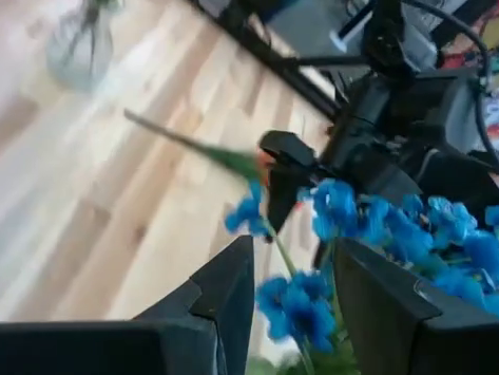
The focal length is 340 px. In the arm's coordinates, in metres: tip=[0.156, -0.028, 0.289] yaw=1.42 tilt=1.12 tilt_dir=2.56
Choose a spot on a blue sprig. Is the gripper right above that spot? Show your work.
Blue sprig: pixel (345, 228)
Going straight down, the gripper lands at: (50, 365)
Offset right in the picture ≈ 0.083 m
Offset up in the picture ≈ 0.054 m
Picture right, in the arm's axes = (cos(yaw), sin(yaw)) = (cos(1.42), sin(1.42)) = (0.150, 0.989)
Picture up, in the arm's axes = (-sin(yaw), cos(yaw)) = (-0.989, 0.150)
Move = offset right · picture right + offset up · picture up = 0.083 · (0.150, 0.989) + 0.054 · (-0.989, 0.150) = (-0.041, 0.090) m
Goal = tip + move = (0.156, -0.028) + (-0.041, 0.090) = (0.115, 0.062) m
Length of the move = √((-0.041)² + 0.090²) = 0.099 m
Lined up (within 0.02 m)? 0.099 ≥ 0.02, so no
